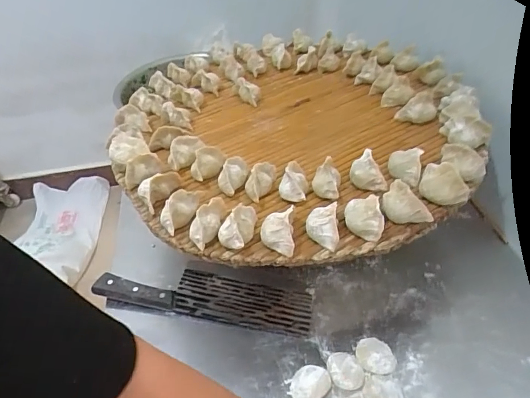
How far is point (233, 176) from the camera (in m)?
0.492
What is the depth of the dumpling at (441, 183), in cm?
46.7
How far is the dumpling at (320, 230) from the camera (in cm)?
43.8
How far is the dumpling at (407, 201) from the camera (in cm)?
44.5
